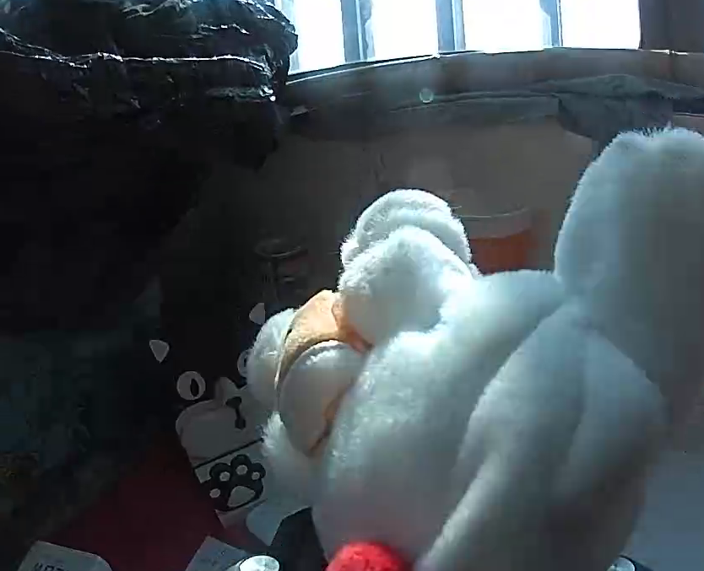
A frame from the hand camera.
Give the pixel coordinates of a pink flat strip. No pink flat strip visible.
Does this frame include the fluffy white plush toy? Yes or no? Yes.
